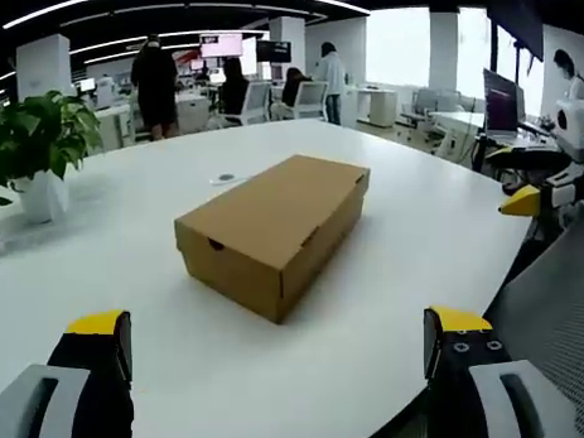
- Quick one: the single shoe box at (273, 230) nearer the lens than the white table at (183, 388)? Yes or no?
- No.
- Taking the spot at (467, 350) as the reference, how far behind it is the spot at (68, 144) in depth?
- 34.7 cm.
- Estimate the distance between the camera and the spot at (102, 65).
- 447.1 cm.
